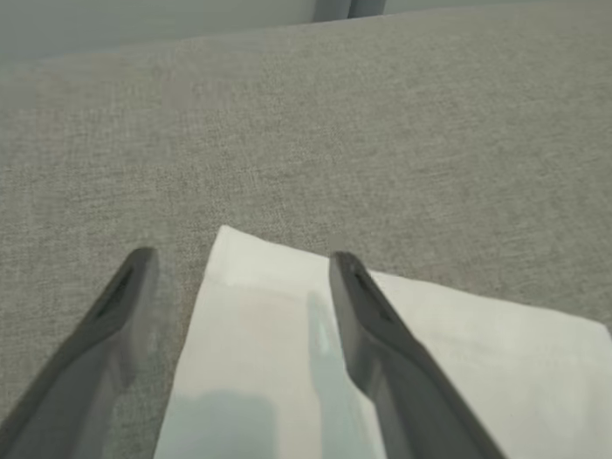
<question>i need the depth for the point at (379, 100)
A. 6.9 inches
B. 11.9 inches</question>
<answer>A. 6.9 inches</answer>
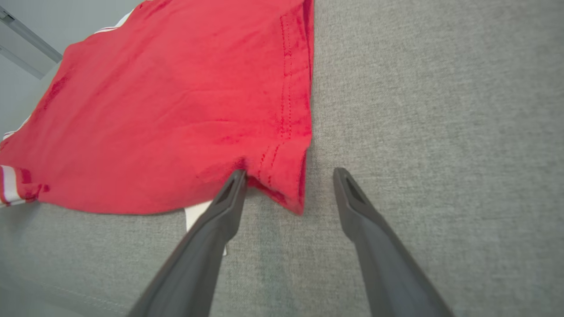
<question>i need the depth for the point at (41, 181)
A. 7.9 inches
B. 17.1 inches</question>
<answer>A. 7.9 inches</answer>
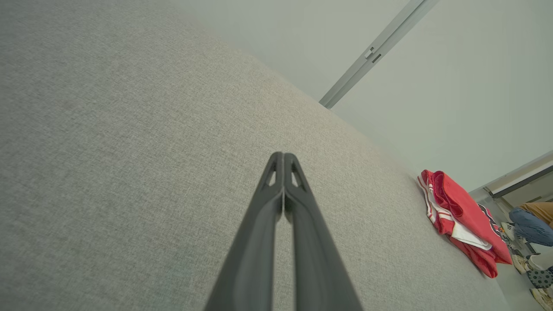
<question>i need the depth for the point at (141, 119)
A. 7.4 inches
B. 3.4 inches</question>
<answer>A. 7.4 inches</answer>
